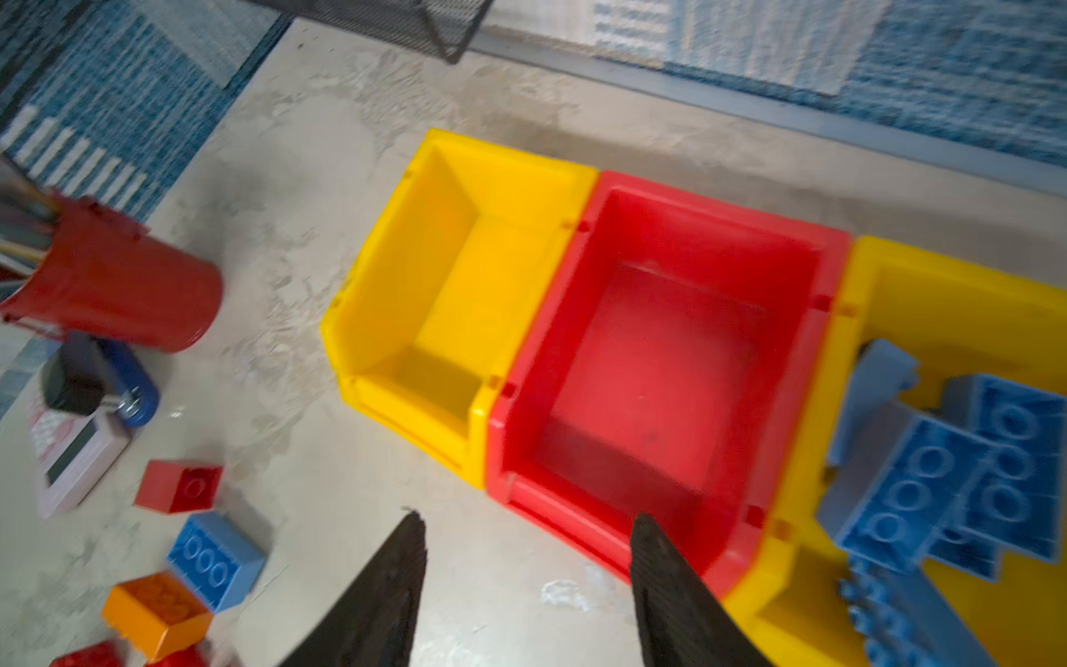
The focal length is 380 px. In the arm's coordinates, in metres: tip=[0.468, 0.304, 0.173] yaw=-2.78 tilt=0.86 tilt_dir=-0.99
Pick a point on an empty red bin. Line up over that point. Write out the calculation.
Empty red bin: at (664, 357)
Going straight down, the gripper lands at: (580, 515)
Offset right in the picture ≈ 0.055 m
Offset up in the picture ≈ 0.087 m
Picture right, in the arm's axes = (cos(yaw), sin(yaw)) = (cos(-2.78), sin(-2.78)) = (-0.935, -0.354)
Picture up, in the arm's axes = (-sin(yaw), cos(yaw)) = (0.354, -0.935)
Move = offset right × picture right + offset up × picture up = 0.055 × (-0.935, -0.354) + 0.087 × (0.354, -0.935) = (-0.021, -0.101) m
New position = tip + move = (0.468, 0.304) + (-0.021, -0.101) = (0.447, 0.203) m
Distance to move = √((-0.021)² + (-0.101)²) = 0.103 m
Lined up to begin with (within 0.02 m)? 0.103 ≥ 0.02, so no
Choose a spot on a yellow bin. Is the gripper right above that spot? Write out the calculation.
Yellow bin: at (952, 289)
Going straight down, the gripper lands at: (580, 515)
Offset right in the picture ≈ 0.163 m
Offset up in the picture ≈ 0.085 m
Picture right, in the arm's axes = (cos(yaw), sin(yaw)) = (cos(-2.78), sin(-2.78)) = (-0.935, -0.354)
Picture up, in the arm's axes = (-sin(yaw), cos(yaw)) = (0.354, -0.935)
Move = offset right × picture right + offset up × picture up = 0.163 × (-0.935, -0.354) + 0.085 × (0.354, -0.935) = (-0.122, -0.137) m
New position = tip + move = (0.468, 0.304) + (-0.122, -0.137) = (0.346, 0.167) m
Distance to move = √((-0.122)² + (-0.137)²) = 0.183 m
Lined up (within 0.02 m)? 0.183 ≥ 0.02, so no
